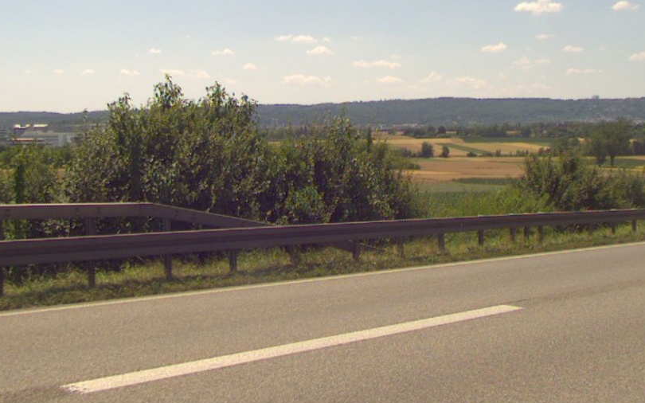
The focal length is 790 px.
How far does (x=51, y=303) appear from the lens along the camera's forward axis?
30.7ft

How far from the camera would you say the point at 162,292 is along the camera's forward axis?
1045 centimetres

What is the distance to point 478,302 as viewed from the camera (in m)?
9.97

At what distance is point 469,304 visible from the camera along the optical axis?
32.5 ft

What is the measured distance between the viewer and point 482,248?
16.7m

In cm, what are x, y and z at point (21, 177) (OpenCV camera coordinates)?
(-514, -39, 1300)

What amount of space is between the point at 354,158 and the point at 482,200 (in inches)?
398

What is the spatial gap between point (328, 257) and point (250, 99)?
5870 mm

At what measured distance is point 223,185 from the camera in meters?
15.3

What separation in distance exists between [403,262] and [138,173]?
5.42 meters

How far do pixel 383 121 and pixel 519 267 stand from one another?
25.8 feet

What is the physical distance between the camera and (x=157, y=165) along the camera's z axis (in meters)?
14.6

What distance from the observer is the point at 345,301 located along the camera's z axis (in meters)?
9.82

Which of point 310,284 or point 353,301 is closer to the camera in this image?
point 353,301

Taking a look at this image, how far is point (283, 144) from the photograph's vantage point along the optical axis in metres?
20.2

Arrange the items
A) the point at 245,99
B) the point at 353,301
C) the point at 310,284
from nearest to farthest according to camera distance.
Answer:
1. the point at 353,301
2. the point at 310,284
3. the point at 245,99

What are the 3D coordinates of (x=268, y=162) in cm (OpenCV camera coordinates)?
(-128, -87, 1833)

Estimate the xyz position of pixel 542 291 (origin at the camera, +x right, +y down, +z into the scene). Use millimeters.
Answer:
(2925, 1154, 11083)

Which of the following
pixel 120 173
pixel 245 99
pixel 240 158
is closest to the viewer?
pixel 120 173

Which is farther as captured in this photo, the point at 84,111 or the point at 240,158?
the point at 240,158

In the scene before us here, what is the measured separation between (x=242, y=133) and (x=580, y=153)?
1780 centimetres

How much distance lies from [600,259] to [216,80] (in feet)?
30.1

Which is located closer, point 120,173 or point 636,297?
point 636,297
